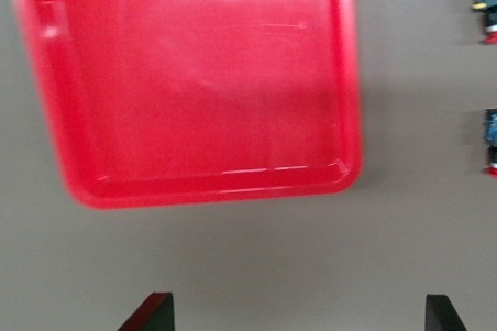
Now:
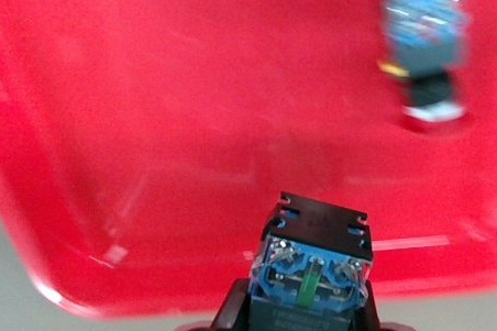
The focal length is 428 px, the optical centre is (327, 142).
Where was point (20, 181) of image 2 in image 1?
[63, 114]
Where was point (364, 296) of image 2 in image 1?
on the gripper
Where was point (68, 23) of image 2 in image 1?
[99, 29]
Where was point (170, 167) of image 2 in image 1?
[147, 114]
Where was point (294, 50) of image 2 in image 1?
[216, 45]
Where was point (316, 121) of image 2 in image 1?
[230, 86]
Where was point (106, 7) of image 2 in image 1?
[119, 21]
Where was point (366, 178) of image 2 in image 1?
[261, 123]
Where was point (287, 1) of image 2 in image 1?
[212, 19]
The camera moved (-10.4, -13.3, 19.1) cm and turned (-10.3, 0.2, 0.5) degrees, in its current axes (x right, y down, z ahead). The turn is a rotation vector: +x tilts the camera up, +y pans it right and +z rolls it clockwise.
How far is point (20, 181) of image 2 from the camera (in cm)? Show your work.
Same point in image 1: (63, 114)
Lens distortion: small
Without the rotation = (63, 114) rotated by (10.3, -0.2, -0.5) degrees = (53, 37)
Shift in y = 37 - 181 = -144 px
Pixels from centre = 37 - 142 = -105 px
Depth = (focal length * move down - pixels from centre * move ahead) / shift = (428 * (-13.3) - (-105) * 19.1) / (-144) = (-5692.4 - (-2005.5)) / (-144) = -3686.9 / (-144) = 25.6 cm
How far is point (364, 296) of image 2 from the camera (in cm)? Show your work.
Same point in image 1: it moves with the camera, so can't triangulate
Estimated depth ≈ 13.8 cm
